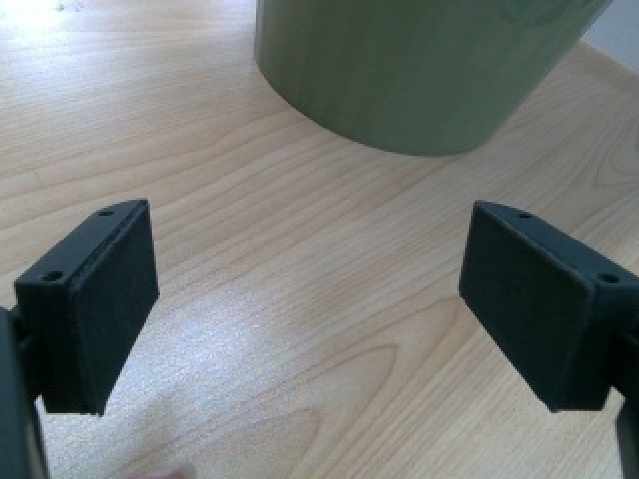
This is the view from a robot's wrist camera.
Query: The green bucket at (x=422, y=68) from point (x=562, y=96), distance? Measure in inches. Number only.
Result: 7.2
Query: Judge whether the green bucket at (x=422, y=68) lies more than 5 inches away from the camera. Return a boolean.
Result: True
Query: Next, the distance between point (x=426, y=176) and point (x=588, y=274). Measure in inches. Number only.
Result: 6.2
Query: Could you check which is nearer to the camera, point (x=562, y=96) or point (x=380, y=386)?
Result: point (x=380, y=386)
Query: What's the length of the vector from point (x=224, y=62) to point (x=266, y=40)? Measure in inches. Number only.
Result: 1.2
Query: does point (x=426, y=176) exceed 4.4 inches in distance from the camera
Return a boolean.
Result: True
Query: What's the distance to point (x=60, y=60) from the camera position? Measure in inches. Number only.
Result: 8.4
